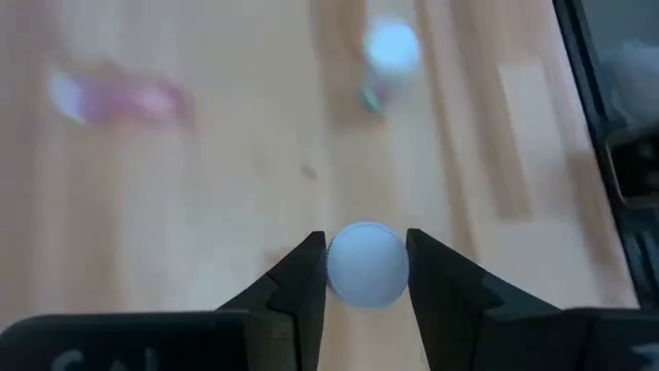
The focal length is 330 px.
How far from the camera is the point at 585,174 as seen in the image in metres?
0.226

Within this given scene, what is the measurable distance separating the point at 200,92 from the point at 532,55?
0.794ft

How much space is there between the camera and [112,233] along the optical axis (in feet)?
0.687

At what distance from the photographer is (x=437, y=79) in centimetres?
23.8

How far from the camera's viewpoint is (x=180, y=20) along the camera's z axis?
0.241 m

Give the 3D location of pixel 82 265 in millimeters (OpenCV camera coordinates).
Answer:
(-155, 48, 205)

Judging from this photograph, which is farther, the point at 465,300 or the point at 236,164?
the point at 236,164

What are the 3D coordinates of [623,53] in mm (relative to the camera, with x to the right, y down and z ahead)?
(215, -100, 244)

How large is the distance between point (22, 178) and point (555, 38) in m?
0.385

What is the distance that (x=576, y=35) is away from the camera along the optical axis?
0.808 feet

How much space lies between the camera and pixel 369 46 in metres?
0.173

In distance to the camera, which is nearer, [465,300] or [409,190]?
[465,300]

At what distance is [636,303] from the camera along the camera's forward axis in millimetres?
210

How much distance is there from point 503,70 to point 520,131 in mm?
47

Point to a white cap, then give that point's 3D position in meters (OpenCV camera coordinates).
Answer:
(366, 269), at (0.010, 0.024, 0.100)

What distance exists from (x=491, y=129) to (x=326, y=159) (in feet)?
0.383

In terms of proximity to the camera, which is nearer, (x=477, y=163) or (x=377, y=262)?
(x=377, y=262)

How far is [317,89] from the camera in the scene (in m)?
0.233
